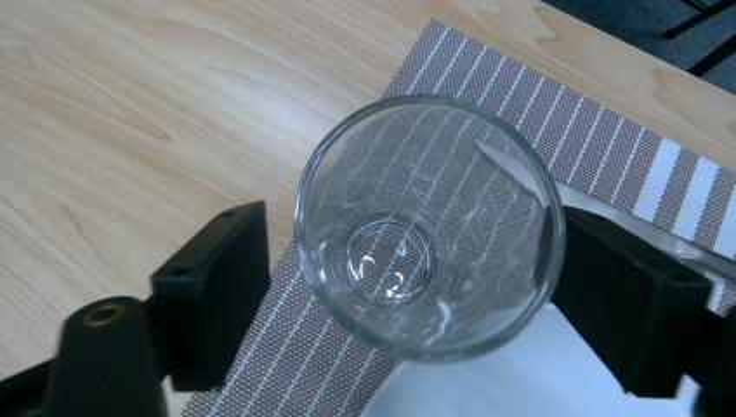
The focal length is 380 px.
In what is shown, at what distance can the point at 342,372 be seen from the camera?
179mm

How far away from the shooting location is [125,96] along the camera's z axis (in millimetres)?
209

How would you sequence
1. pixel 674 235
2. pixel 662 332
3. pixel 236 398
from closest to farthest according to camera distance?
1. pixel 662 332
2. pixel 236 398
3. pixel 674 235

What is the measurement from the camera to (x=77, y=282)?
0.185 meters

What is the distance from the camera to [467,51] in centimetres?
22.3

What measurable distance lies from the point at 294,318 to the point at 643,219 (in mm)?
189

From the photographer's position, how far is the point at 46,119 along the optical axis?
0.204 meters

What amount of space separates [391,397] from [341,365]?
0.029 meters

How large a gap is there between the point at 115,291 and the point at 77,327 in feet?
0.478

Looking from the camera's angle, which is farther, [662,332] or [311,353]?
[311,353]

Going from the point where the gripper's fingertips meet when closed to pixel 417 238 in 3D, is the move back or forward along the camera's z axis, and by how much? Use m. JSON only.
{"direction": "forward", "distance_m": 0.078}

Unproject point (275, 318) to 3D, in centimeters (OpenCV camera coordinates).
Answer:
(-4.5, 5.3, 18.4)

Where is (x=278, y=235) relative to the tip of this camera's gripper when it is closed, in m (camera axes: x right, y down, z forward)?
(-0.054, 0.005, 0.082)

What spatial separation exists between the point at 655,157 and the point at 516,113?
0.082m

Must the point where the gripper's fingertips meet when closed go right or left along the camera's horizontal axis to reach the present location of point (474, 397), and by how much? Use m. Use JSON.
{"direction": "right", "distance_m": 0.041}

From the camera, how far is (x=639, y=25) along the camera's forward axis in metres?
0.922

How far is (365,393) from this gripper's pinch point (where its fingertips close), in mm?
103

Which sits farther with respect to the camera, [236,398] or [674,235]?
[674,235]

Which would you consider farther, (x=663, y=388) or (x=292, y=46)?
(x=292, y=46)

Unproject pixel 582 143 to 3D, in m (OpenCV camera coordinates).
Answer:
(0.122, -0.037, 0.212)

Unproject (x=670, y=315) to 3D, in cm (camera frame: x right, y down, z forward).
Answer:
(5.4, 1.9, 6.7)

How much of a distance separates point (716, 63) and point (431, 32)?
96.2 cm

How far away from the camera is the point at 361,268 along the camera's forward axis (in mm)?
188

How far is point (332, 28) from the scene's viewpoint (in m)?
0.223

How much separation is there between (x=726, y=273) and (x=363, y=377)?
0.635 ft

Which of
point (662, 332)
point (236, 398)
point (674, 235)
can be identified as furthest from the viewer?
point (674, 235)

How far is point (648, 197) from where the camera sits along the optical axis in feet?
0.675
